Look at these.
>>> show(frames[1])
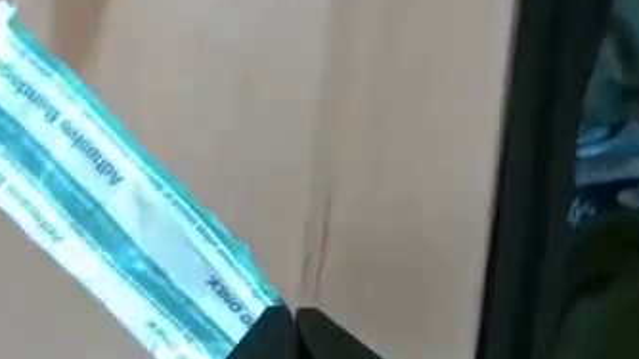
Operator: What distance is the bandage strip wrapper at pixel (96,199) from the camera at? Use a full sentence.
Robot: The bandage strip wrapper at pixel (96,199) has a depth from the camera of 4.1 inches.
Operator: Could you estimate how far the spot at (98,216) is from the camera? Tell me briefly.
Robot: The camera depth at the spot at (98,216) is 4.2 inches.
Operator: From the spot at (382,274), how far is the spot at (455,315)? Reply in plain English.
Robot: Straight-line distance, the spot at (382,274) to the spot at (455,315): 0.9 inches.
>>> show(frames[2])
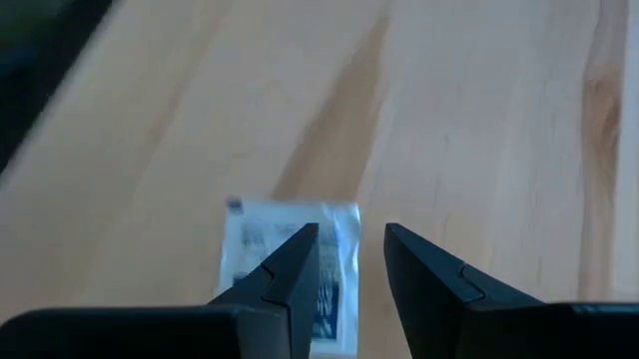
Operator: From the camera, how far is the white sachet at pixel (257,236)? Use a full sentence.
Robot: The camera depth at the white sachet at pixel (257,236) is 4.6 inches.
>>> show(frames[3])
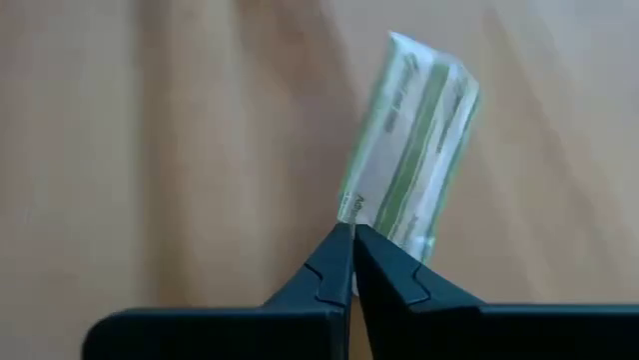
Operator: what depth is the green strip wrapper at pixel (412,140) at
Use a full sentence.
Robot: The green strip wrapper at pixel (412,140) lies at roughly 4.8 inches from the camera.
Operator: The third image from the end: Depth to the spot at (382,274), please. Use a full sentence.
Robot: The image puts the spot at (382,274) at a depth of 6.8 inches.
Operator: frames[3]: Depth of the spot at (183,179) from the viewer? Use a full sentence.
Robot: The z-distance from the camera to the spot at (183,179) is 4.9 inches.
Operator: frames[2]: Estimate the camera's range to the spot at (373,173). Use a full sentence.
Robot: The range from the camera to the spot at (373,173) is 4.9 inches.
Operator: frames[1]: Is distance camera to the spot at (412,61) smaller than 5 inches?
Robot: no
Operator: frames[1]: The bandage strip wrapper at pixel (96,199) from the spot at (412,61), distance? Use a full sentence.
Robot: The 3D distance between the bandage strip wrapper at pixel (96,199) and the spot at (412,61) comes to 4.1 inches.
